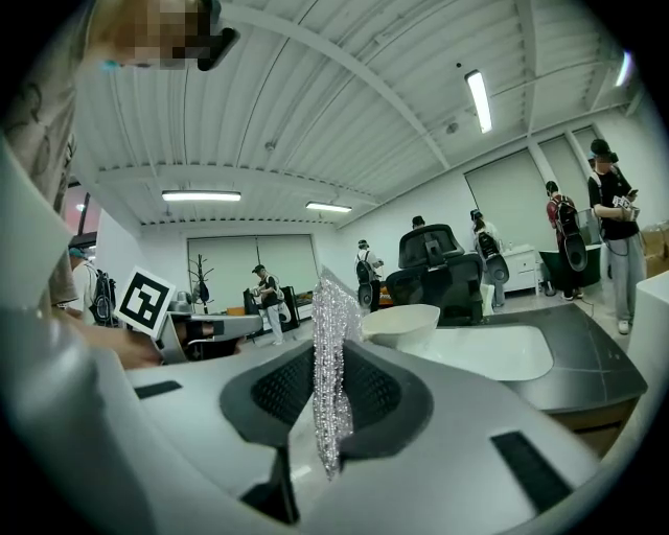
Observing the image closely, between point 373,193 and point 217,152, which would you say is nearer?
point 217,152

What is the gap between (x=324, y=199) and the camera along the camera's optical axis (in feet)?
11.682

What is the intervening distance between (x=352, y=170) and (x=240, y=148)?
1.919m

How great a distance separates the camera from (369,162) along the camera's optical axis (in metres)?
2.511

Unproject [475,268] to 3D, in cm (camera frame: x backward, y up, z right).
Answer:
(-63.3, -2.4, 71.4)

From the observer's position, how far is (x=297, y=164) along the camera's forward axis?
2.265 metres

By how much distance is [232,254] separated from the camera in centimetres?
366.3

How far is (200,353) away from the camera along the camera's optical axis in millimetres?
158

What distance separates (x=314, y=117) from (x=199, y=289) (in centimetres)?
273.2

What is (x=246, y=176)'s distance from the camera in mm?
2043

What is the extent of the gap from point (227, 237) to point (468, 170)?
18.998ft

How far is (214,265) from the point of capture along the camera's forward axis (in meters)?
3.363

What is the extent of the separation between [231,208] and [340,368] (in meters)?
3.888

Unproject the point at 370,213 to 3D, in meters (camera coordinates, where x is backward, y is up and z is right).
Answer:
(-4.435, 1.456, 1.112)

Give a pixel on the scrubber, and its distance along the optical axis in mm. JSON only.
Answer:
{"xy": [330, 315], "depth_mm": 100}

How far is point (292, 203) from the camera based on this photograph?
3483 mm

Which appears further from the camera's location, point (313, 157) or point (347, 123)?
point (313, 157)

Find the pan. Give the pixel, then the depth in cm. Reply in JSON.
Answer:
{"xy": [404, 321], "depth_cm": 64.1}
